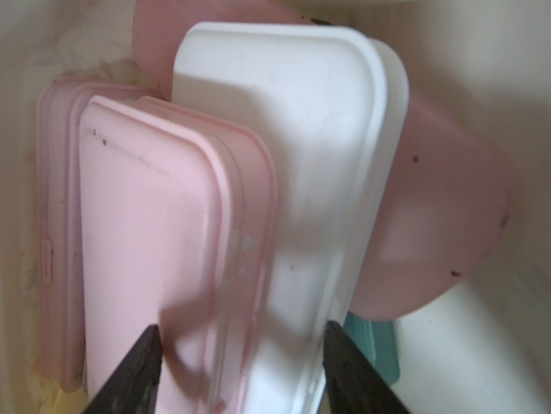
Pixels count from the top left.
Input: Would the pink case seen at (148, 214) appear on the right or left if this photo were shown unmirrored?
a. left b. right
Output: a. left
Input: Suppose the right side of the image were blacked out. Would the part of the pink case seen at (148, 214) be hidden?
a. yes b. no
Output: b. no
